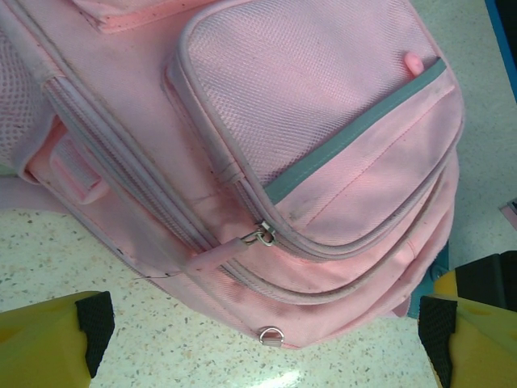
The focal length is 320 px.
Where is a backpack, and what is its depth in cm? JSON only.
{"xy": [323, 105], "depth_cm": 18.1}
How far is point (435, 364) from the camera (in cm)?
8.5
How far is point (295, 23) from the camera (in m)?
0.180
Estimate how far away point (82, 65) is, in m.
0.138
